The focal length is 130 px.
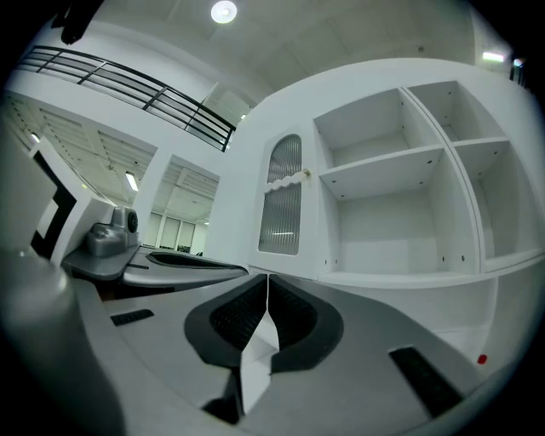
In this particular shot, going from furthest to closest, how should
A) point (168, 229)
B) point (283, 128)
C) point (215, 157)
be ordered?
point (168, 229) > point (215, 157) > point (283, 128)

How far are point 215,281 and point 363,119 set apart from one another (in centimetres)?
73.1

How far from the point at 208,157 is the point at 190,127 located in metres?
0.805

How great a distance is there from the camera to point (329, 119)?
1.541ft

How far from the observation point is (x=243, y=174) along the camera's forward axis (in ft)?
4.348

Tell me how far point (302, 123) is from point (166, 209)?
17.924ft

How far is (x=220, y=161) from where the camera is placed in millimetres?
1908

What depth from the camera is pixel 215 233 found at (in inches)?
54.73

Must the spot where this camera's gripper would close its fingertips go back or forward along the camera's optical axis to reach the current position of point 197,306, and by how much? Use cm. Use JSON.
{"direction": "back", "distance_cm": 5.3}

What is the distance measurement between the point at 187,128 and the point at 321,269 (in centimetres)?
266.8

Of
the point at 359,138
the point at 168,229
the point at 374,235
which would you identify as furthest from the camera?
the point at 168,229

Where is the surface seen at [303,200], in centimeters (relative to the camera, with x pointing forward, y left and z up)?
(39.5, -10.9, 4.2)

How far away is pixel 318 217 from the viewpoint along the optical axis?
13.57 inches

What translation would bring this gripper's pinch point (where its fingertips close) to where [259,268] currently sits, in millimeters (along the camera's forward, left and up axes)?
(347, 28, -150)

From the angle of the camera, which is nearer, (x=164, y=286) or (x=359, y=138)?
(x=164, y=286)

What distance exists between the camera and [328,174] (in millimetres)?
382

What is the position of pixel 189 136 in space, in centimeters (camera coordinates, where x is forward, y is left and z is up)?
(153.7, 115.2, 112.2)

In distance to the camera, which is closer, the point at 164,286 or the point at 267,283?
the point at 164,286

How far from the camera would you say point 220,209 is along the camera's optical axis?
1499mm

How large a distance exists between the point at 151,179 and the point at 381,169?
1968 mm

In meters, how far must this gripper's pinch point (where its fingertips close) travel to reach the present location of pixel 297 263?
0.271

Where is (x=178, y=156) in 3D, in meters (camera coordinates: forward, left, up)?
(1.441, 1.212, 0.773)

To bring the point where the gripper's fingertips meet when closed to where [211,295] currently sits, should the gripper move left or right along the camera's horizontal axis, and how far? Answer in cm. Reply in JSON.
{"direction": "left", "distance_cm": 2.7}

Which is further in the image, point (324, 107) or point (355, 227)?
point (324, 107)

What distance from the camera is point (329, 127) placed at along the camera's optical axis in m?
0.507

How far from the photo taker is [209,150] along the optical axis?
1.763 meters

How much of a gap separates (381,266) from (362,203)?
258 mm
